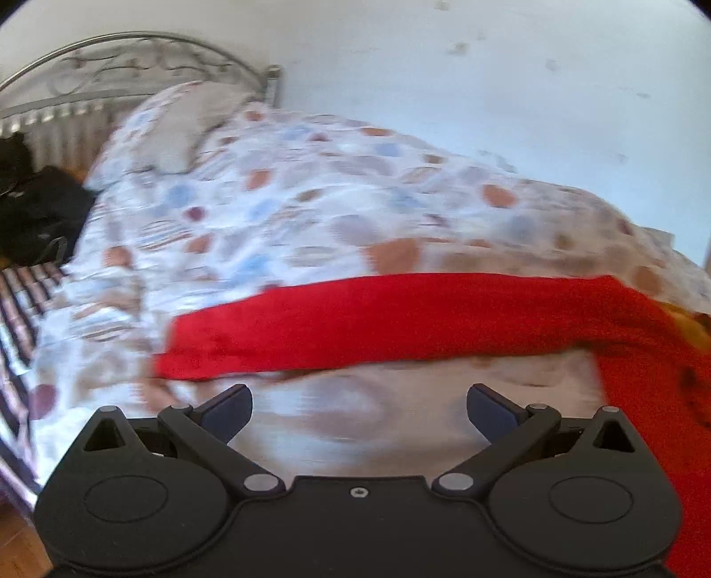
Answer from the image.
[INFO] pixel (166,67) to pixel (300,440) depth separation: 25.9 in
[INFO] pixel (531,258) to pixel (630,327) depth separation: 5.5 in
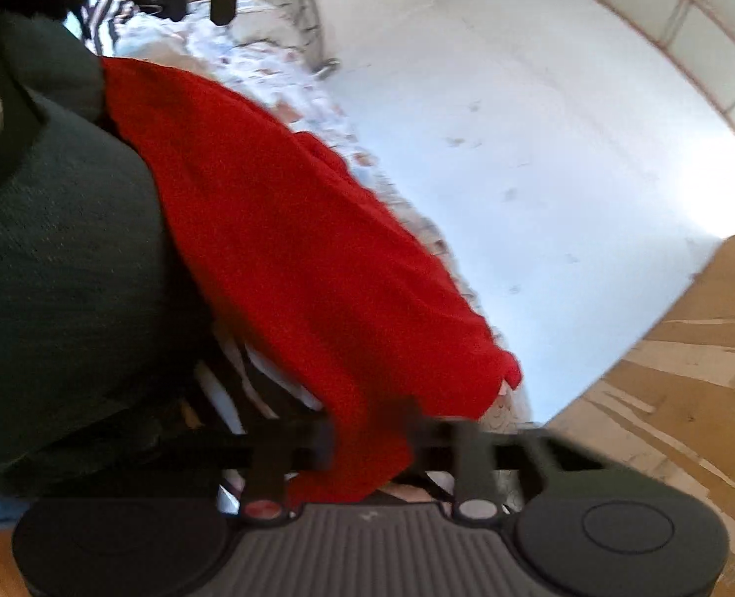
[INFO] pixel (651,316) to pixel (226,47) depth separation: 24.0 in
